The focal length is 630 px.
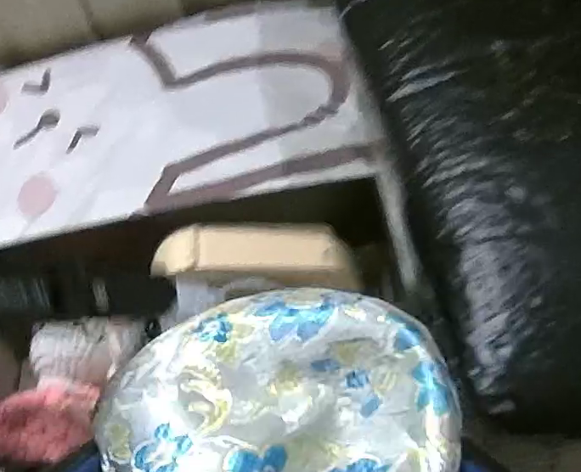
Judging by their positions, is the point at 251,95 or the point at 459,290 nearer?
the point at 459,290

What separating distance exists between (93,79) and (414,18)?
0.841ft

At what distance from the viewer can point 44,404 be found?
0.779ft

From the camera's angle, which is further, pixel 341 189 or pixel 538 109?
pixel 341 189

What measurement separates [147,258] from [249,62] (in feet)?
0.641

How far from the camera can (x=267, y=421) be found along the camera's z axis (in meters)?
0.115

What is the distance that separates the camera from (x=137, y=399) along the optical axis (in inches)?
4.76

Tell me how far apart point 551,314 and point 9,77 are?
44.4 centimetres

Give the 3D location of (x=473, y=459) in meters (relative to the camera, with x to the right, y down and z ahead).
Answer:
(0.035, 0.042, 0.111)

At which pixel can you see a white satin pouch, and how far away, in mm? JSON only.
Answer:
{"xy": [279, 427], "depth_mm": 115}

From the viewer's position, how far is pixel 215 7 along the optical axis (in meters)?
0.474

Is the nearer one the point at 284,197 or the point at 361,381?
the point at 361,381

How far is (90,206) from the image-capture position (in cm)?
37.2

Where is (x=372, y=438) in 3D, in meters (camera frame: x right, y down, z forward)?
(0.016, 0.038, 0.114)

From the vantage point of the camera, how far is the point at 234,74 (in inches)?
16.65

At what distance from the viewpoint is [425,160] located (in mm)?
255

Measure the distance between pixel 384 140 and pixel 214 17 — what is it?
0.795 feet

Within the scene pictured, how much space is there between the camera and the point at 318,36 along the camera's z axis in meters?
0.435
